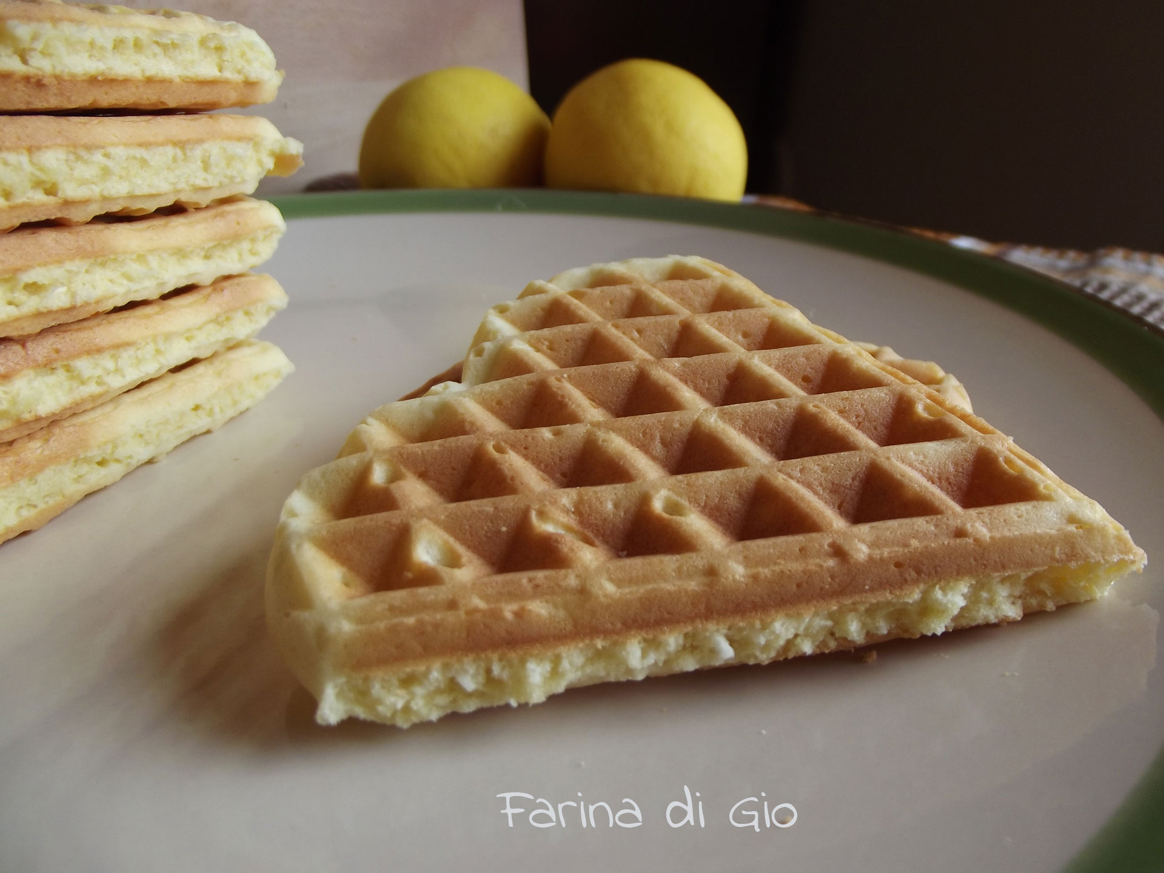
1. Give the depth of the yellow lemon near (646, 135) relative to the camera. Report lengths in centimeters. Roughly is fine. Tell me briefly.
The range from the camera to the yellow lemon near (646, 135) is 44 centimetres.
